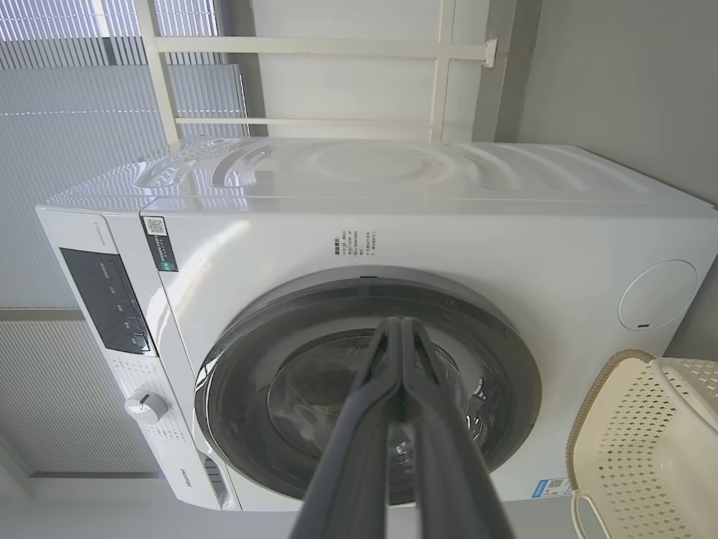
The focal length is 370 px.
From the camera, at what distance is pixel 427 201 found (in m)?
0.408

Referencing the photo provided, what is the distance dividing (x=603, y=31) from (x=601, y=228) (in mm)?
496

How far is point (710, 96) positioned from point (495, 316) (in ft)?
1.324

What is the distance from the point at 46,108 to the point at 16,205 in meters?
0.366

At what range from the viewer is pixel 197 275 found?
1.392ft

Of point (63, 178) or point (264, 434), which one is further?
point (63, 178)

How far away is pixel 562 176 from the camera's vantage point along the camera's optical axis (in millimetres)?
482

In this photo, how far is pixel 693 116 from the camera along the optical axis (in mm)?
439

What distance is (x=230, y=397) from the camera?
0.479m

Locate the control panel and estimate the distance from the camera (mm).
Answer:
(108, 299), 456 mm

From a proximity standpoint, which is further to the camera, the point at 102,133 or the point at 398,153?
the point at 102,133

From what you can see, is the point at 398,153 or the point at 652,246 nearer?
the point at 652,246

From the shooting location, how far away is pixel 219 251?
0.407 meters

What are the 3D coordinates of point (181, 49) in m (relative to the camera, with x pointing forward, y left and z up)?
(0.878, 0.416, 0.518)

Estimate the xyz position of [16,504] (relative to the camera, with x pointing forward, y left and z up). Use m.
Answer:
(1.770, 1.627, -1.118)

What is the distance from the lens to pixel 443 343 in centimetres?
42.5

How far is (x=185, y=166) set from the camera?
20.71 inches

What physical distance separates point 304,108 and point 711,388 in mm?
1028
